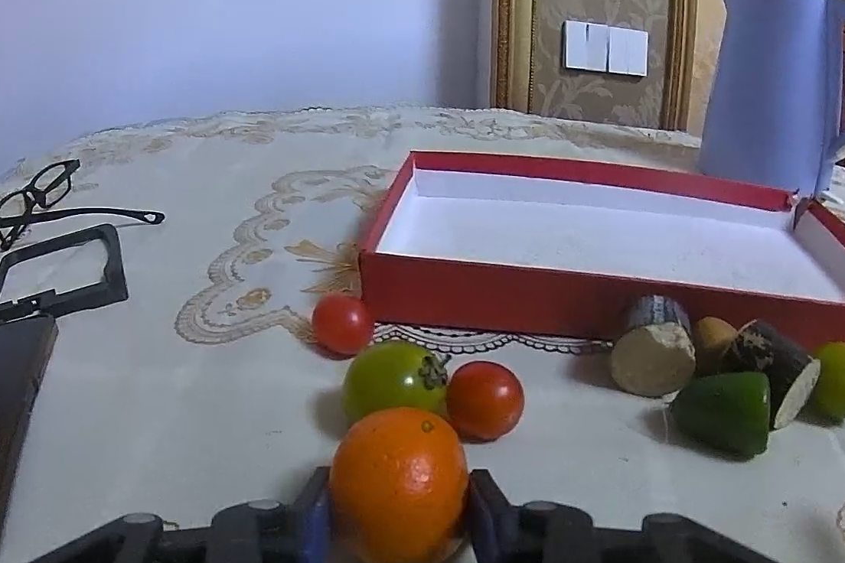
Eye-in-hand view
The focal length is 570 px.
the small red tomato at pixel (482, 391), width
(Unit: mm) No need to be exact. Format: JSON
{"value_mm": 27}
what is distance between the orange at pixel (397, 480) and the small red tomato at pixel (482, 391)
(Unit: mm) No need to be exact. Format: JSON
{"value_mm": 71}
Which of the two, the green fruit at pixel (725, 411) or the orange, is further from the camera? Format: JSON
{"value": "green fruit"}
